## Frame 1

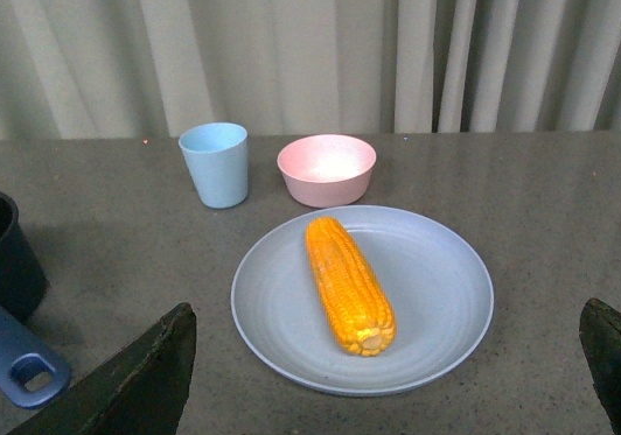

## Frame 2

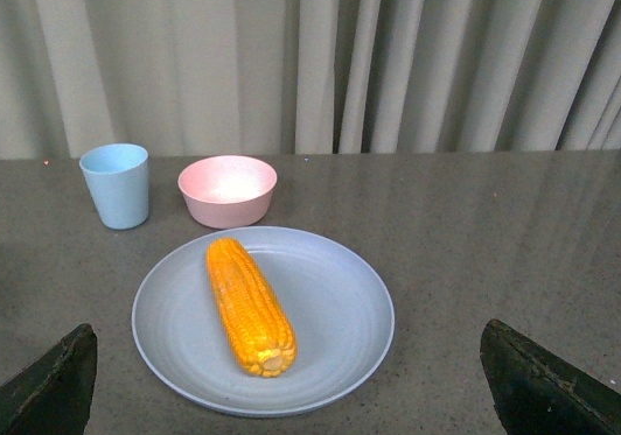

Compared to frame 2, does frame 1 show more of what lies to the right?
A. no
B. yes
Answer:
A
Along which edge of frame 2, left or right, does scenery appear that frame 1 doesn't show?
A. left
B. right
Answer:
B
